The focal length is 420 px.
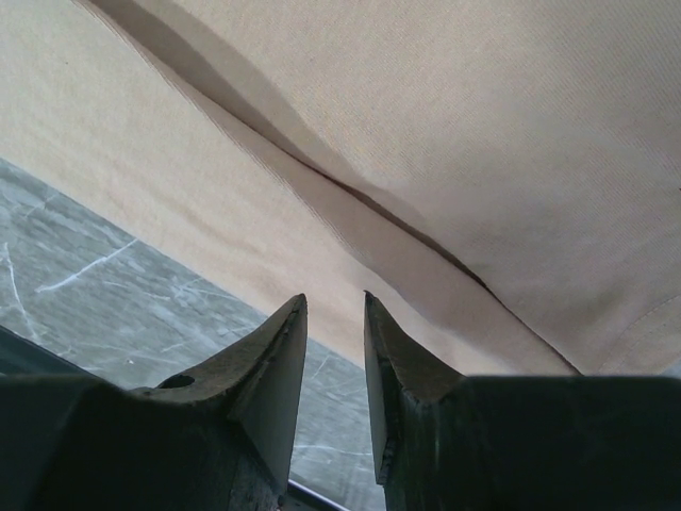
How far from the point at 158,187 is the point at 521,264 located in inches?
6.05

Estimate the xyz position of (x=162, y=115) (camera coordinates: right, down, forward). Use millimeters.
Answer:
(-69, -51, 155)

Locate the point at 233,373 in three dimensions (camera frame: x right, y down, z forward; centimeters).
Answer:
(-2.2, 2.3, 8.1)

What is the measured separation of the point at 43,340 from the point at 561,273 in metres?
0.394

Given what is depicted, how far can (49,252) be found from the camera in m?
0.247

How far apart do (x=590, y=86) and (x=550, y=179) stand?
29mm

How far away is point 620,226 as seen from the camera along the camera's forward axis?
13.5 cm

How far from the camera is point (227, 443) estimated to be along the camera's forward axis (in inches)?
2.32

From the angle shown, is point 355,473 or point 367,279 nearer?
point 367,279

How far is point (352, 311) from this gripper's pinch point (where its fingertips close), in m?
0.054

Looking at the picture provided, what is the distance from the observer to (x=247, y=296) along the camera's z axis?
0.217 meters

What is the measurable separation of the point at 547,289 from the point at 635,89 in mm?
77

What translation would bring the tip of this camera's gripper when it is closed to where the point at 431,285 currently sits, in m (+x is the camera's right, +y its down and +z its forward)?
(0.036, -0.007, 0.005)

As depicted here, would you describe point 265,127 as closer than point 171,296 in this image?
Yes

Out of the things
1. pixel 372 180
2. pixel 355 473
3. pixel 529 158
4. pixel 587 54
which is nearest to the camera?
pixel 587 54

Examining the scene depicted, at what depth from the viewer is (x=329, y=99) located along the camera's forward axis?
13.2 centimetres

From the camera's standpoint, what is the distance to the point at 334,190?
0.148 metres

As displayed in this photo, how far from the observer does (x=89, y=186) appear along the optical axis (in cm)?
19.4

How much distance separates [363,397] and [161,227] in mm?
155

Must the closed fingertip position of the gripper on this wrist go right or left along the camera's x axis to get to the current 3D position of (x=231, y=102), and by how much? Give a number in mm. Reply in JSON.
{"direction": "left", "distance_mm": 35}

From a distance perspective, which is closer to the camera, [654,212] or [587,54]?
[587,54]

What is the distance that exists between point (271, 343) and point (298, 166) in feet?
0.220

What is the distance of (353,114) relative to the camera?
0.438 ft

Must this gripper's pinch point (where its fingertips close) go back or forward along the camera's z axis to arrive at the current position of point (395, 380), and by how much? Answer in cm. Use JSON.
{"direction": "back", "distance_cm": 7.2}

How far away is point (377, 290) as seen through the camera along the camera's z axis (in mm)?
185

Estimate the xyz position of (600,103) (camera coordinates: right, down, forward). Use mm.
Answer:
(68, -40, 112)

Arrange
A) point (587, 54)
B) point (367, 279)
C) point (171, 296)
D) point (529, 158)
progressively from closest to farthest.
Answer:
1. point (587, 54)
2. point (529, 158)
3. point (367, 279)
4. point (171, 296)
